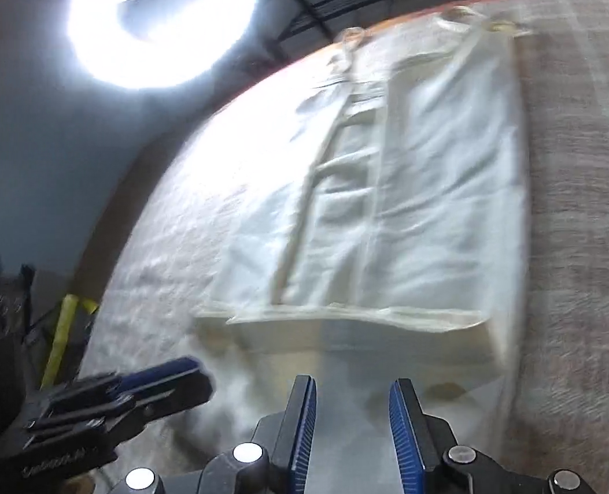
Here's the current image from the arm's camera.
Question: Is the camera closer to the spot at (403,364) than to the spot at (156,429)? True or false?
Answer: true

Question: What depth would a depth sensor at the camera report for the spot at (377,449) in mm? Roughly is fine.
Answer: 127 mm

Question: i need the depth for the spot at (476,330)
Give it in mm. Roughly is fine.
Answer: 114 mm

Question: How distant is the spot at (403,364) from the spot at (476,330) in mm? Roughly is fine.
Answer: 35 mm

Question: What's the camera depth reading for the spot at (306,152) in mm? Roughly is fine.
Answer: 264 mm

Question: What distance is the spot at (163,296) from the camera at in mm? Roughly is fine.
Answer: 333 mm

Question: Report the depth value at the spot at (190,238). Give it in mm. Roughly is fine.
Answer: 358 mm

